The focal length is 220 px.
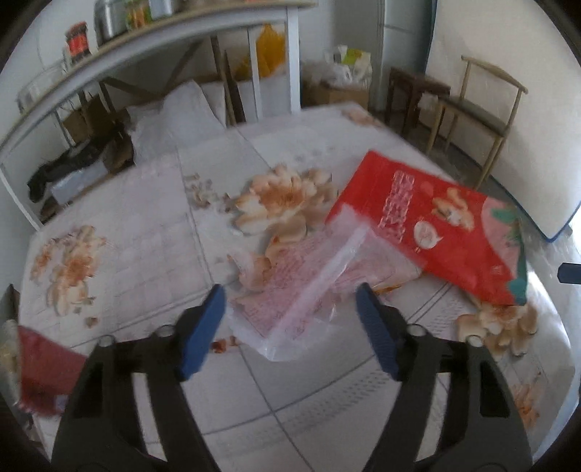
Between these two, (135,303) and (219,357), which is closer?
(219,357)

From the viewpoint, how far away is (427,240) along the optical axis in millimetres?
169

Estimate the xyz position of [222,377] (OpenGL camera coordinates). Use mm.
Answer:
(-44, -94, -116)

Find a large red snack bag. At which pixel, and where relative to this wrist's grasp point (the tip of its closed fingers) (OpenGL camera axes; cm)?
(431, 225), offset (13.2, 4.0, -4.9)

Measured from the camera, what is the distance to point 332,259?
0.13 meters

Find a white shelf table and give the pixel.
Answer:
(145, 47)

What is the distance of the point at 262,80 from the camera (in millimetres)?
1148

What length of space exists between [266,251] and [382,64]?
1.69 m

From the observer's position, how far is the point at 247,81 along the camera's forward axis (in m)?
1.17

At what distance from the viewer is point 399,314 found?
0.266ft

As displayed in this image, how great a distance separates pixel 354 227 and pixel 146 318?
175mm

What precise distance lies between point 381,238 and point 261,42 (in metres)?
1.46

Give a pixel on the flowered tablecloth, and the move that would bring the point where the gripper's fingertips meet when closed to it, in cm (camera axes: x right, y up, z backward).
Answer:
[152, 225], offset (-14.7, 4.1, -7.4)

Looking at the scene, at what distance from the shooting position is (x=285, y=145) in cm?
28.3

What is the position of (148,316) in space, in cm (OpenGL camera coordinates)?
(-11.4, -6.8, -14.2)

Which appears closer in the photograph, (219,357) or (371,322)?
(371,322)

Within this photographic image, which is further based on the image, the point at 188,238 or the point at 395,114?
the point at 395,114

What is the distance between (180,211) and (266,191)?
0.309ft

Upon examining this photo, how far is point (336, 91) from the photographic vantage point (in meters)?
1.08

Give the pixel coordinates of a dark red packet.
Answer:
(43, 373)

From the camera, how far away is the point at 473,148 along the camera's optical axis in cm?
106.6
